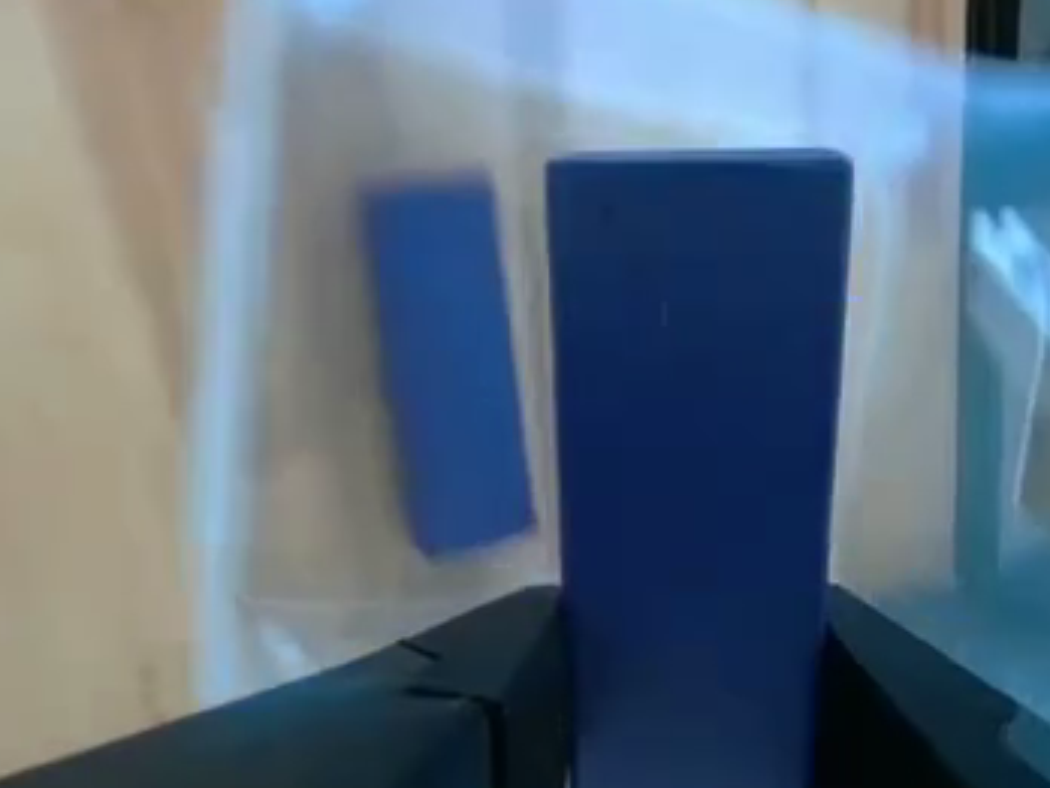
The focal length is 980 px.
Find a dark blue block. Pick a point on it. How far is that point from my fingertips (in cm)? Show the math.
Where the fingertips would meet: pixel (673, 640), depth: about 11.0 cm
Dark blue block: pixel (698, 233), depth: about 7.7 cm
Ahead = object depth - fingertip depth = 7.7 - 11.0 = -3.3 cm
Right of the fingertips: about -0.1 cm
Down from the fingertips: about -3.8 cm
Total distance = sqrt(ahead^2 + right^2 + down^2) = sqrt((-3.3)^2 + (-0.1)^2 + (-3.8)^2) = 5.0 cm
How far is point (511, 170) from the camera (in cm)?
21.4
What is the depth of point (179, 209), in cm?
18.2
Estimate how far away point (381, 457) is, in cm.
21.1
